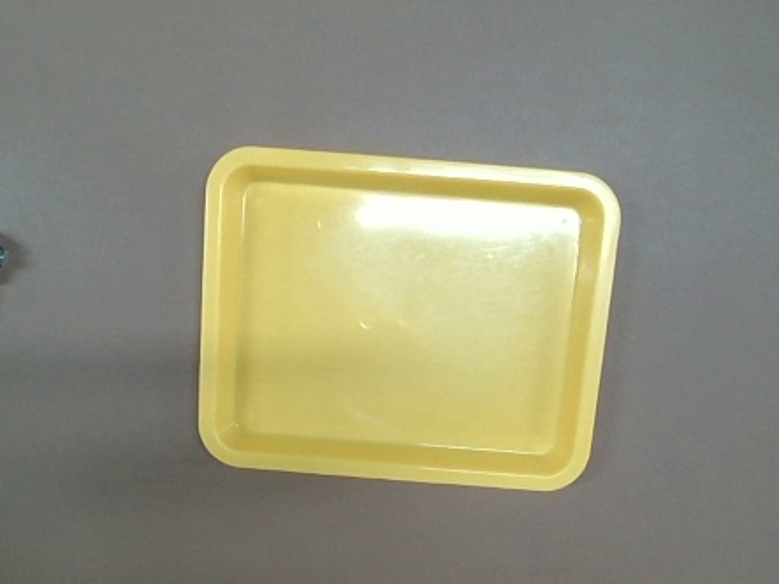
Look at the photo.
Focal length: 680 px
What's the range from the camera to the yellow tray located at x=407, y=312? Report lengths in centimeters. ~58.7 centimeters.
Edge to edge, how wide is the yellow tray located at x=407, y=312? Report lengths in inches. ~13.0 inches.
